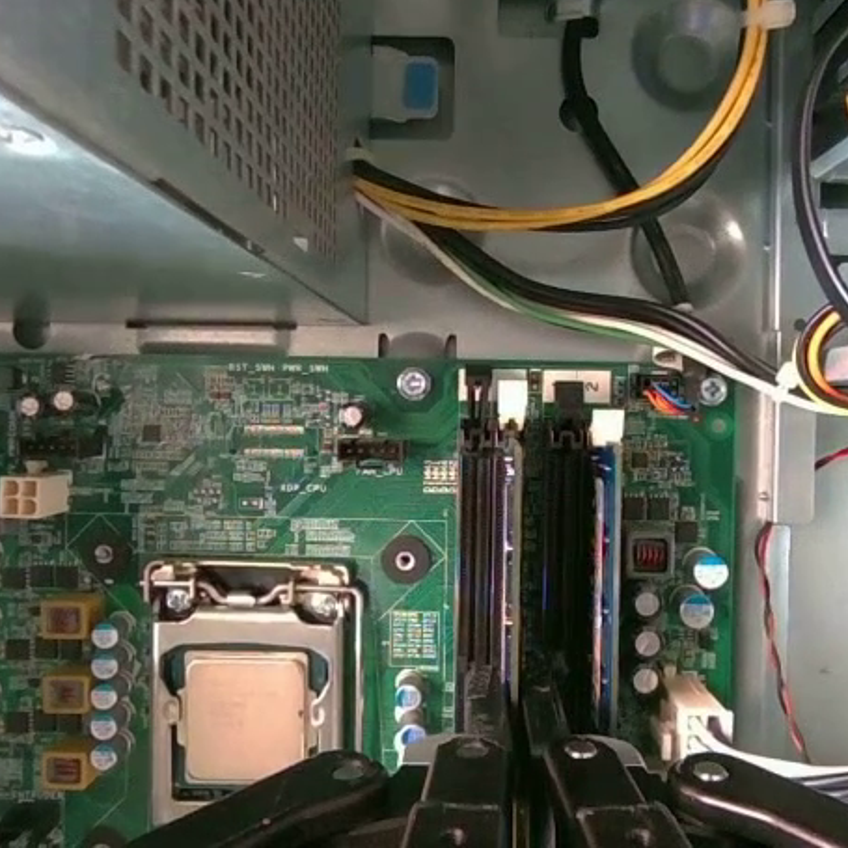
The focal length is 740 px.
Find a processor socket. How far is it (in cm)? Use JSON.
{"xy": [246, 701], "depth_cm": 17.8}
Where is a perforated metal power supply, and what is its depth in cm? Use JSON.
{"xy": [116, 122], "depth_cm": 5.9}
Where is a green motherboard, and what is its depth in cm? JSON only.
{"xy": [246, 438], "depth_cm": 18.3}
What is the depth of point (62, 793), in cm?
18.4
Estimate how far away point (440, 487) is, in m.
0.182
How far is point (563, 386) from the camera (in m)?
0.169
